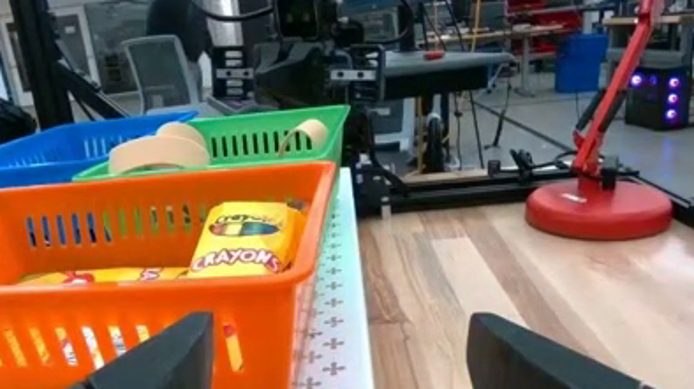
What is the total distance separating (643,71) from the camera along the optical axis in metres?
5.145

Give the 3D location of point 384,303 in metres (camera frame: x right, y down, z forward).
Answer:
(0.033, 0.100, 0.523)

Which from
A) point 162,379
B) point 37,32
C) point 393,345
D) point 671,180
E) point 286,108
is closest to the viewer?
point 162,379

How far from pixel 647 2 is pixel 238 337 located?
74.9 cm

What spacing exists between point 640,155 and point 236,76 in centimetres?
418.4

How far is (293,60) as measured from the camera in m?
0.539

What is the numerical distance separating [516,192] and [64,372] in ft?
2.310

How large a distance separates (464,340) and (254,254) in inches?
12.08

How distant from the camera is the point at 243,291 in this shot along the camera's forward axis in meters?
0.127

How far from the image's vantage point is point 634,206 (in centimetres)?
64.9

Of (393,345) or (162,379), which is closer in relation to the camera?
(162,379)

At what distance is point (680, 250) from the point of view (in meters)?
0.590

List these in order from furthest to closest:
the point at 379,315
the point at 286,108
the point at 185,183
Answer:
the point at 286,108
the point at 379,315
the point at 185,183

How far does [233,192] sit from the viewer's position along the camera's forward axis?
224mm

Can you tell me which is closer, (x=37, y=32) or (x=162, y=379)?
(x=162, y=379)

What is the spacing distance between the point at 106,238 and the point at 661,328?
418 mm

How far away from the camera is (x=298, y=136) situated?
1.053 ft

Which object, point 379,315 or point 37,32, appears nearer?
point 379,315

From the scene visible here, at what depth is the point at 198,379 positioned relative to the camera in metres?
0.089

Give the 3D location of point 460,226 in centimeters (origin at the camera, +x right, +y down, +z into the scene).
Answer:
(13.4, 3.9, 70.3)

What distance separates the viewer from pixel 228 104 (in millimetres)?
604

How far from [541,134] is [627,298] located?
15.567 feet

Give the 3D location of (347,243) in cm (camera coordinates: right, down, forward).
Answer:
(0.0, 2.6, 29.6)
